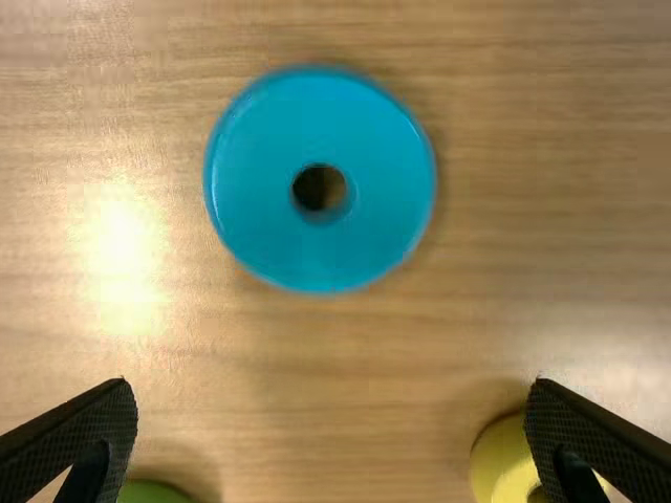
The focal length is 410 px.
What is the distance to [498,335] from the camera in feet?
0.475

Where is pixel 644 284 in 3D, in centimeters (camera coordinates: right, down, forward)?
(11.0, 1.1, 14.1)

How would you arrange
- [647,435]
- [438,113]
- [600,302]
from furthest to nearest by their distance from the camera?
[600,302], [438,113], [647,435]

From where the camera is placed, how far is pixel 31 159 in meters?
0.118

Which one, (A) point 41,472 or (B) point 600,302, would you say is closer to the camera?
(A) point 41,472

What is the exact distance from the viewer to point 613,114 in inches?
4.78

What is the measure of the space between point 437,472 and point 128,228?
0.489 feet

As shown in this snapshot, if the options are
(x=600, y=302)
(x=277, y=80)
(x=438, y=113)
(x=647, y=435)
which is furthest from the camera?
(x=600, y=302)

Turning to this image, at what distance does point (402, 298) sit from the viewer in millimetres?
138

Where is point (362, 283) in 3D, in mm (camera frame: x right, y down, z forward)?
(9, 8, 114)

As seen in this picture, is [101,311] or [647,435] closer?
[647,435]

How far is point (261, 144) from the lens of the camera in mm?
100

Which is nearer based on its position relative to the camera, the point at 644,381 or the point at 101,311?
the point at 101,311

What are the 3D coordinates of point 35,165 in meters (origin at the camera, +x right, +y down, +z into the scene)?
(-0.086, -0.026, 0.118)

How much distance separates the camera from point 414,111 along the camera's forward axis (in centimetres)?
11.8

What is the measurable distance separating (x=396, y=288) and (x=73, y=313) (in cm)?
10.8

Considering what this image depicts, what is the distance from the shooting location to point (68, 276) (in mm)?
130

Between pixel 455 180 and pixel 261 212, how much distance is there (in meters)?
0.061

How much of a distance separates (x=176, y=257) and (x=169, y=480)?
3.72 inches

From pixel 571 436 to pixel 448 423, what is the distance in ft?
0.283

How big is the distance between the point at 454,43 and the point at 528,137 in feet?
0.118

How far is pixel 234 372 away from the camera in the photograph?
14.4 cm

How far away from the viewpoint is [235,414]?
0.150 m
